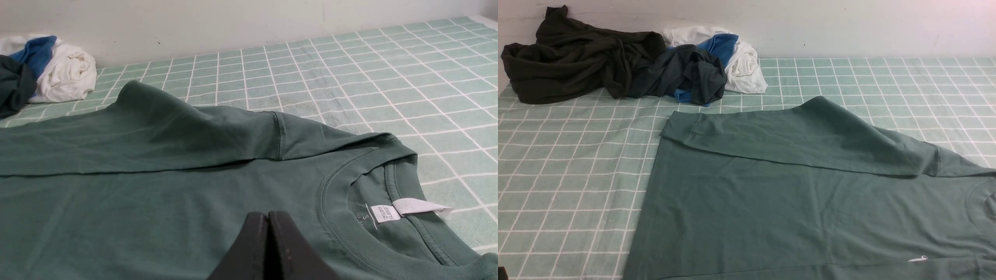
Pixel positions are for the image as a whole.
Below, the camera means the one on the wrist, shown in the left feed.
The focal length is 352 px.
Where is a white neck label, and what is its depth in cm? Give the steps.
Pixel: (389, 212)
Edge pixels: (373, 214), (396, 210)
Size in pixels = sqrt((396 - 373)^2 + (214 - 210)^2) = 23 px
True size: about 2.0 cm
Depth = focal length * true size / size in pixels = 352 * 2.0 / 23 = 30.6 cm
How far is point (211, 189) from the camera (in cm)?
37.9
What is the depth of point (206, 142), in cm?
42.2
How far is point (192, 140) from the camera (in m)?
0.433
